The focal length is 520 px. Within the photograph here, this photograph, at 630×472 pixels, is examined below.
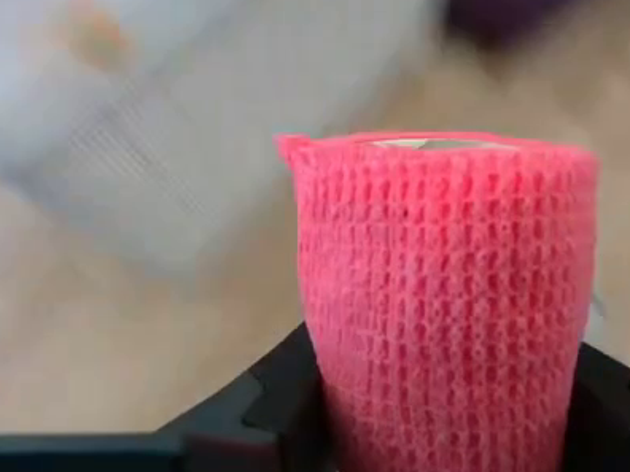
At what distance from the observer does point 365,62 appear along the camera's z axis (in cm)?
41.7

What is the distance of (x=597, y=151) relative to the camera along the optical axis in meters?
0.415

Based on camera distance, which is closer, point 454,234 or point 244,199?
point 454,234

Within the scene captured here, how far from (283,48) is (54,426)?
0.301m

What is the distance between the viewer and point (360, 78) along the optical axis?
0.431 meters

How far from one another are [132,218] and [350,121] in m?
0.216

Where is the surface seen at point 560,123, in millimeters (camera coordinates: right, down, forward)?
(217, -100, 432)

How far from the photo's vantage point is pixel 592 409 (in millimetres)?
62

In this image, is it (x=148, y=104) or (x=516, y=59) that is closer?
(x=148, y=104)

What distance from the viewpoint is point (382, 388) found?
0.066 meters

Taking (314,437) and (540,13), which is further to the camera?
(540,13)

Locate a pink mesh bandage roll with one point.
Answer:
[446,313]

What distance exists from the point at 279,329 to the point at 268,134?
14.4cm

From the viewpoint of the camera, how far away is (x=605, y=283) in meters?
0.371

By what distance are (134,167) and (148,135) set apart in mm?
20

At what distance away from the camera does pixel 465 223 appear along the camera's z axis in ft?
0.193

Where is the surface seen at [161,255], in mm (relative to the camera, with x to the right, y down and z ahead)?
(-106, 14, 378)

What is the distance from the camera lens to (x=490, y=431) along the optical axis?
0.063 m
